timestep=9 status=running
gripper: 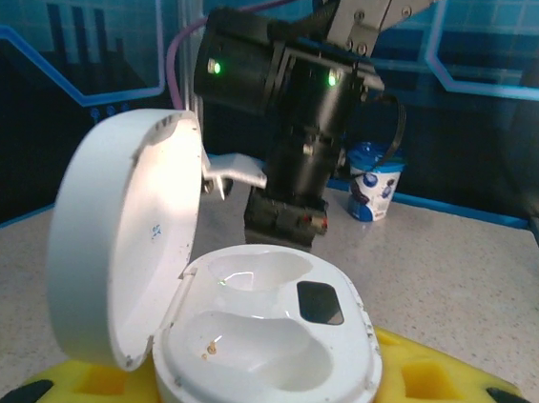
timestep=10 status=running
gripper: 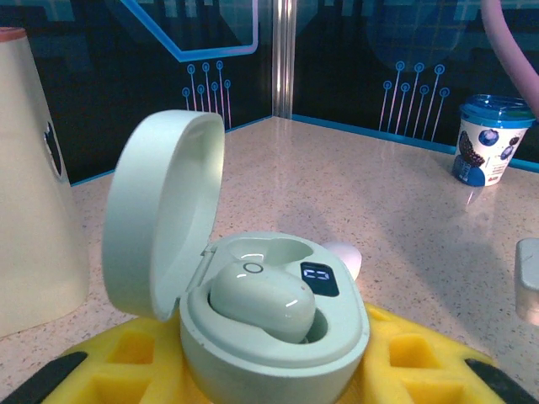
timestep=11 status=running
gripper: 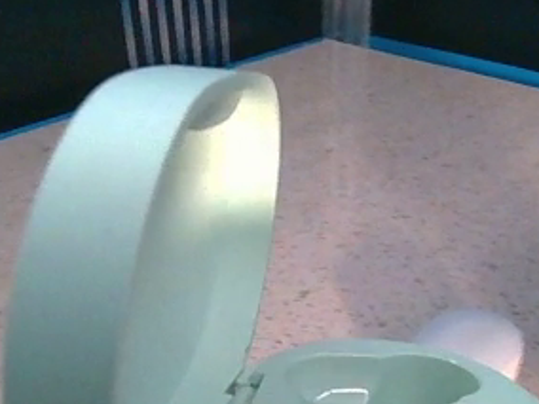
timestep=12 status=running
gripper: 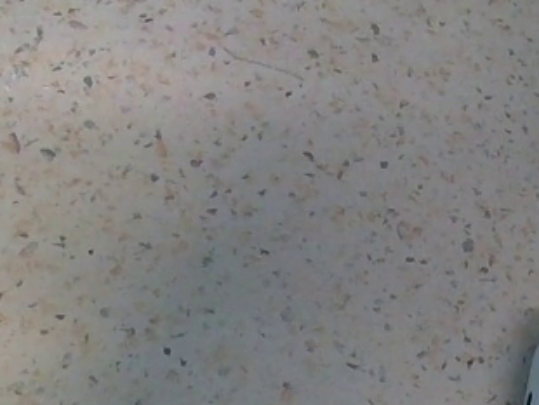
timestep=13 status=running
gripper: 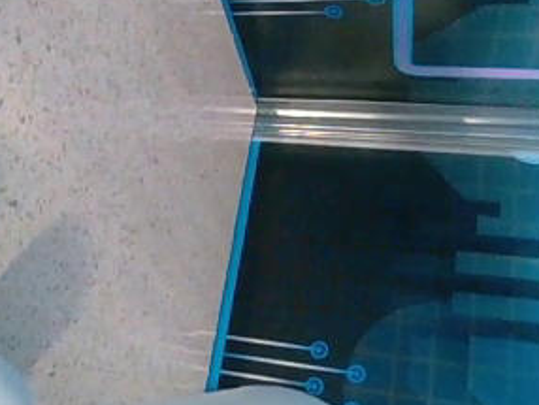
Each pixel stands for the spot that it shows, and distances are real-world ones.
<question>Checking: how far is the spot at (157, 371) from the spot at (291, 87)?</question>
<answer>15.3 inches.</answer>
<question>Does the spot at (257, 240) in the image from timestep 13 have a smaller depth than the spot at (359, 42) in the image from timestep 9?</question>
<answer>No.</answer>
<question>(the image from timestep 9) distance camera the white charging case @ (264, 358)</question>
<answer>2.3 inches.</answer>
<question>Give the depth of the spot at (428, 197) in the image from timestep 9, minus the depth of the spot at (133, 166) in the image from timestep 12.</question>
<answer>20.8 inches.</answer>
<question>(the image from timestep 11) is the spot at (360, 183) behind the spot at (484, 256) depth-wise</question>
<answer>Yes.</answer>
